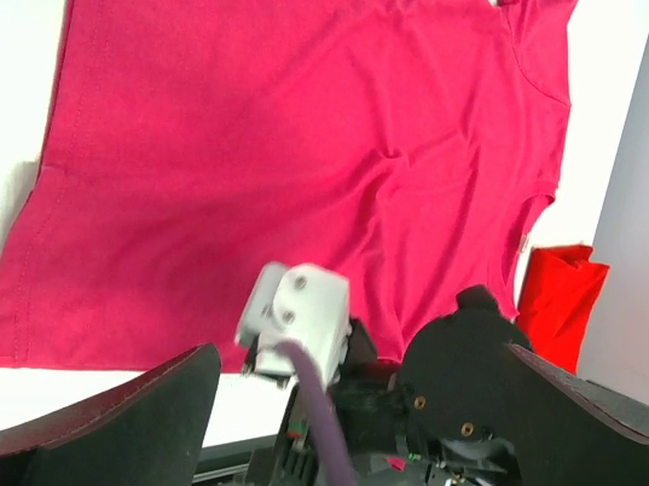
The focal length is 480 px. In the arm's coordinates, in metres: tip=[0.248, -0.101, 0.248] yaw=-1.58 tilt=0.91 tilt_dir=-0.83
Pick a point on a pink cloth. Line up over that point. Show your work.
Pink cloth: at (370, 139)
Where the gripper would land: (116, 244)
Gap right in the picture ≈ 0.225 m
Gap up in the picture ≈ 0.065 m
Picture right, in the arm's axes = (cos(yaw), sin(yaw)) = (cos(-1.58), sin(-1.58)) = (-0.009, -1.000)
Picture up, in the arm's axes = (-sin(yaw), cos(yaw)) = (1.000, -0.009)
Move = gap right × picture right + gap up × picture up = 0.225 × (-0.009, -1.000) + 0.065 × (1.000, -0.009) = (0.063, -0.226) m
Goal = tip + move = (0.248, -0.101) + (0.063, -0.226) = (0.311, -0.327) m
Distance to move = √(0.063² + (-0.226)²) = 0.235 m
Lined up already (within 0.02 m)? 0.235 ≥ 0.02, so no
